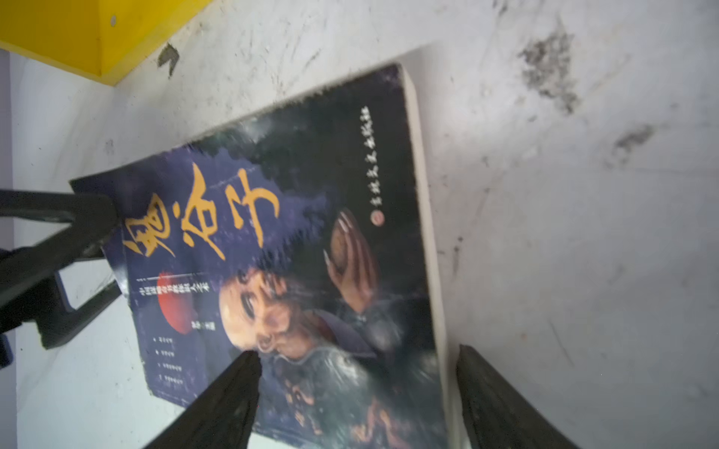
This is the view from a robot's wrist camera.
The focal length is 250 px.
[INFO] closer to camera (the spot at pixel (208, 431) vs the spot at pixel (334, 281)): the spot at pixel (208, 431)
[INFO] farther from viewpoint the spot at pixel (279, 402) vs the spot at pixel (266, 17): the spot at pixel (266, 17)
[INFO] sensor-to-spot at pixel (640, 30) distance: 76 mm
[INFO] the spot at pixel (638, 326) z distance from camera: 75 mm
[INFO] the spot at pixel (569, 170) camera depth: 83 mm
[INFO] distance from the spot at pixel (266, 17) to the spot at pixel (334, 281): 150 mm
